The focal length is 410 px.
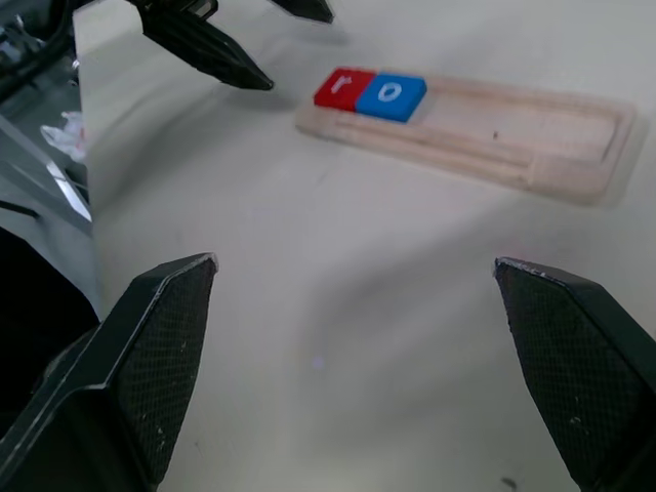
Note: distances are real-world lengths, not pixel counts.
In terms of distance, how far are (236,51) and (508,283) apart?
0.217 meters

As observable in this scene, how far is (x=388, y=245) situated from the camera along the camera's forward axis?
0.180 metres

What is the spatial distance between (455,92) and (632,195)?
0.099m

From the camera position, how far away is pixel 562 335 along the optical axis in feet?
0.242

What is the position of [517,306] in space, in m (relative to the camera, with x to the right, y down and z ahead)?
(0.044, 0.014, 0.092)

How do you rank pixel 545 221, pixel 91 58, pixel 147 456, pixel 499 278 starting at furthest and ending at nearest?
1. pixel 91 58
2. pixel 545 221
3. pixel 499 278
4. pixel 147 456

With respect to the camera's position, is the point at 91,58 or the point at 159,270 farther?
the point at 91,58

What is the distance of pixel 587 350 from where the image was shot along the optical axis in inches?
2.64

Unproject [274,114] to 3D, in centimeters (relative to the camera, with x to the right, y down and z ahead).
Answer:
(-3.1, -8.5, 26.0)

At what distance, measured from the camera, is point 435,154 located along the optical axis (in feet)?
0.641

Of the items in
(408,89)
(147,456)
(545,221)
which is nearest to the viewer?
(147,456)

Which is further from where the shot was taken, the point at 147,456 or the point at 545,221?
the point at 545,221

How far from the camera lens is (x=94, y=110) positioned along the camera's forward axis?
361 millimetres

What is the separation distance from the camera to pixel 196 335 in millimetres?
87

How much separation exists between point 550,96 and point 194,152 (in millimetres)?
210

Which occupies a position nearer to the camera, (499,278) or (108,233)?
(499,278)

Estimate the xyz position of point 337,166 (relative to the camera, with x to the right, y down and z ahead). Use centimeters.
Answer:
(0.8, -4.2, 21.8)

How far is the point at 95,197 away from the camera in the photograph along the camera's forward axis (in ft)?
0.947

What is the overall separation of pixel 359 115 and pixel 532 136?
3.64 inches

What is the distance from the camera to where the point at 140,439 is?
2.42 inches

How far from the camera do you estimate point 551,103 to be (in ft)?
0.616

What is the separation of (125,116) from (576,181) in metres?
0.328

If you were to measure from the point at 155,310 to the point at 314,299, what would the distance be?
0.376ft
